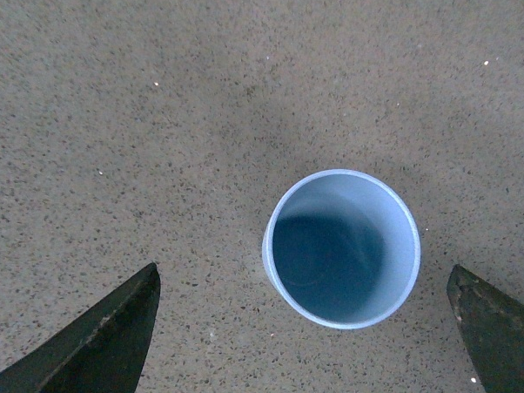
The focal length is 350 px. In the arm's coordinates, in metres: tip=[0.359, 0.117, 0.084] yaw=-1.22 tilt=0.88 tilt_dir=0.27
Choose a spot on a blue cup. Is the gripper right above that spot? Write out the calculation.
Blue cup: pixel (342, 246)
Spot straight below the gripper: (280, 290)
Error right in the image ≈ 0.061 m
Error up in the image ≈ 0.044 m
Image right, in the arm's axes = (cos(yaw), sin(yaw)) = (cos(-1.22), sin(-1.22)) = (0.344, -0.939)
Image up, in the arm's axes = (-sin(yaw), cos(yaw)) = (0.939, 0.344)
Move = error right · image right + error up · image up = 0.061 · (0.344, -0.939) + 0.044 · (0.939, 0.344) = (0.062, -0.042) m
Target = tip + move = (0.359, 0.117) + (0.062, -0.042) = (0.421, 0.075) m
Distance to move = √(0.062² + (-0.042)²) = 0.075 m
Lined up (within 0.02 m)? 0.075 ≥ 0.02, so no
